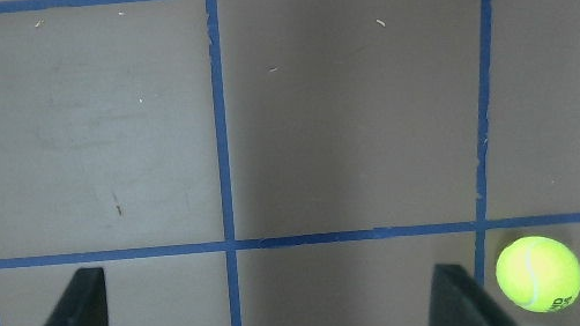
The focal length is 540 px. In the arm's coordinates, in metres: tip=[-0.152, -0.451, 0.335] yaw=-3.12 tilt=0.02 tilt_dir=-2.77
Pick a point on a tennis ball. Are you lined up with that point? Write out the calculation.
Tennis ball: at (538, 273)
Where the gripper would land: (241, 114)
Error right in the picture ≈ 0.253 m
Error up in the picture ≈ -0.136 m
Picture right, in the arm's axes = (cos(yaw), sin(yaw)) = (cos(-3.12), sin(-3.12)) = (-1.000, -0.022)
Picture up, in the arm's axes = (-sin(yaw), cos(yaw)) = (0.022, -1.000)
Move = error right * picture right + error up * picture up = 0.253 * (-1.000, -0.022) + (-0.136) * (0.022, -1.000) = (-0.256, 0.130) m
New position = tip + move = (-0.152, -0.451) + (-0.256, 0.130) = (-0.408, -0.321) m
Distance to move = sqrt((-0.256)^2 + 0.130^2) = 0.287 m
Lined up (within 0.02 m)? 0.287 >= 0.02, so no
